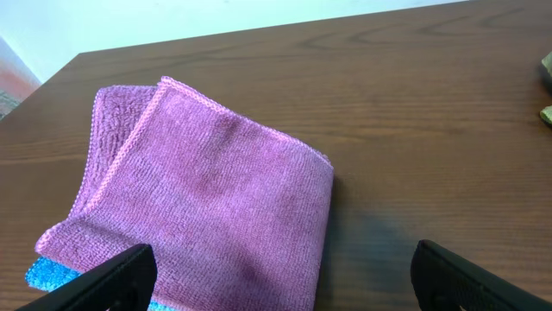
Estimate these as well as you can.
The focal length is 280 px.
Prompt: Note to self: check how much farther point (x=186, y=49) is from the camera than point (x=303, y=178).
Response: That's about 37.8 cm.

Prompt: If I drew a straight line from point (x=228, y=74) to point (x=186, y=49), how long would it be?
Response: Estimated: 16.2 cm.

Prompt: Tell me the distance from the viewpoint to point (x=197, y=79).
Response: About 46.6 cm.

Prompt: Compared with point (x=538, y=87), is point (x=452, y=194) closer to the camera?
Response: yes

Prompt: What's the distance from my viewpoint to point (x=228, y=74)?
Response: It's 46.0 cm away.

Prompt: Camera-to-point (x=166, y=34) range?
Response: 61.3 cm from the camera.

